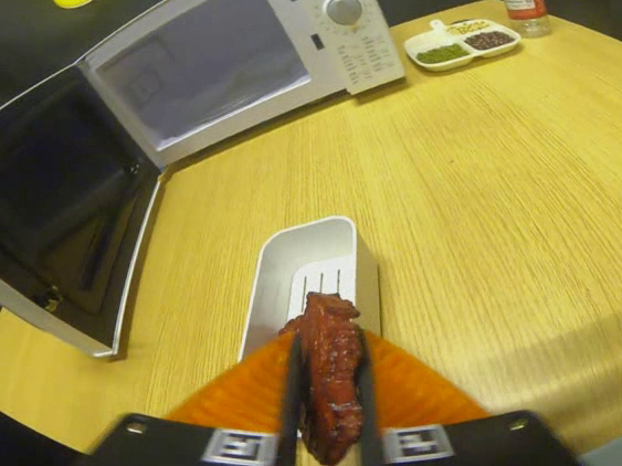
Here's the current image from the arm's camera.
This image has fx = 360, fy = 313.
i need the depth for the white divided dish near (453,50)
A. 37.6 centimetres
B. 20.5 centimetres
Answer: A
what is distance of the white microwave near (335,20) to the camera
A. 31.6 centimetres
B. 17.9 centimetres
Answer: A
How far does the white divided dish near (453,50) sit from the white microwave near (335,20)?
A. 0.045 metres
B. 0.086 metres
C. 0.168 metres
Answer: C
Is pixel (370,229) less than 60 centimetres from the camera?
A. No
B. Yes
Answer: B
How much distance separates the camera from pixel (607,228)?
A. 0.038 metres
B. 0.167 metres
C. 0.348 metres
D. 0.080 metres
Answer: B
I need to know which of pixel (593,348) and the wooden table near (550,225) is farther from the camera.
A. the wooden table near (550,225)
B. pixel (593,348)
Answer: A
